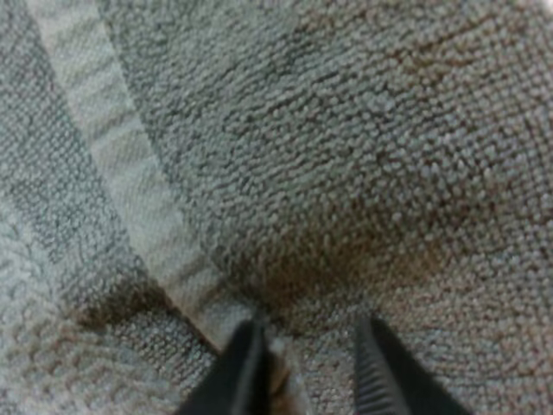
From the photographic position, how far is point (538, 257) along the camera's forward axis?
11.1 cm

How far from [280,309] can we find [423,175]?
0.045 meters

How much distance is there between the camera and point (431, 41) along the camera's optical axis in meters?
0.107

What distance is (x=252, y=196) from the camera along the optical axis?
11.7 centimetres

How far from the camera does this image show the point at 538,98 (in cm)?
10.7

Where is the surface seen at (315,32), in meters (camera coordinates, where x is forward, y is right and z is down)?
(0.110, 0.007, -0.038)

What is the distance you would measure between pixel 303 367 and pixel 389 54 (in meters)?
0.073

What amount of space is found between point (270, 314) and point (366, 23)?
6.8 cm

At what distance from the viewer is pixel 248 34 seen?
11.5 cm

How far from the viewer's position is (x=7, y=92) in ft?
0.416

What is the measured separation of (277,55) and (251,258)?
0.148 feet

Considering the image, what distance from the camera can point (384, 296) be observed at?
0.390 feet

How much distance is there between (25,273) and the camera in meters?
0.132

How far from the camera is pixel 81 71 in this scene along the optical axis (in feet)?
0.403

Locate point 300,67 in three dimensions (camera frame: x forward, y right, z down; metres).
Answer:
(0.112, 0.004, -0.031)

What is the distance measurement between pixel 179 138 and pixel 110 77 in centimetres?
2.1

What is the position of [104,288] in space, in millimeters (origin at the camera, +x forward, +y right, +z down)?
(127, -43, 17)
